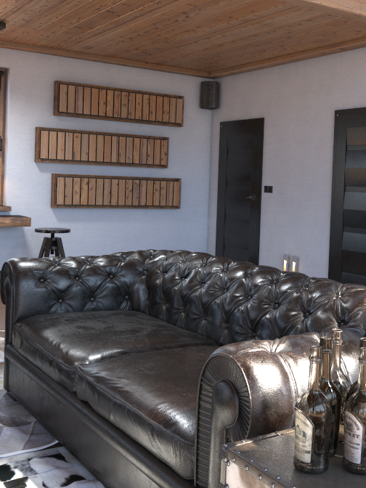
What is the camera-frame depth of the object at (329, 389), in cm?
160.2
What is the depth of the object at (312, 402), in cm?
151.0
